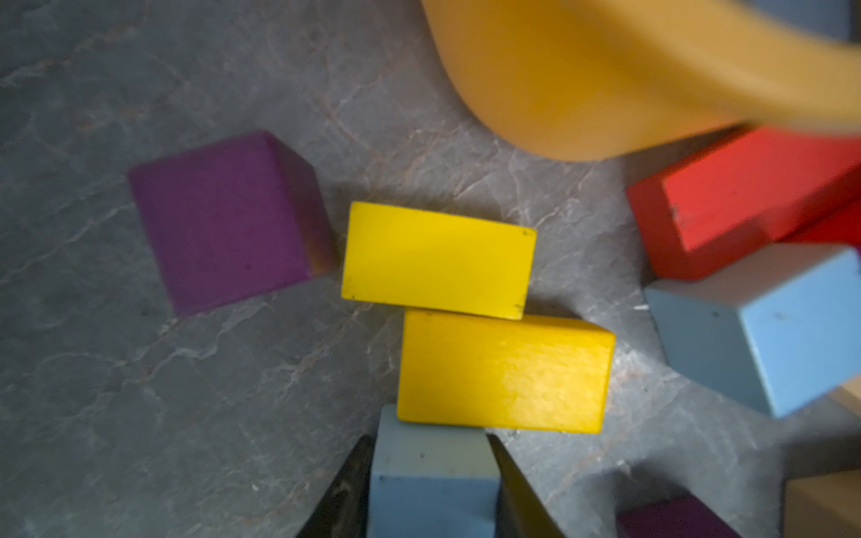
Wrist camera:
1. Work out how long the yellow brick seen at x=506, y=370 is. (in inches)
2.3 inches.
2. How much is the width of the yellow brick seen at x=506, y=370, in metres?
0.029 metres.
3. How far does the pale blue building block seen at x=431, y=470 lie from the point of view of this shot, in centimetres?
7.0 centimetres.
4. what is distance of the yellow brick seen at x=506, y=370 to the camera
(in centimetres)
8.3 centimetres.
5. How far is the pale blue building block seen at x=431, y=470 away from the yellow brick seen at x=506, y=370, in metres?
0.030 metres.
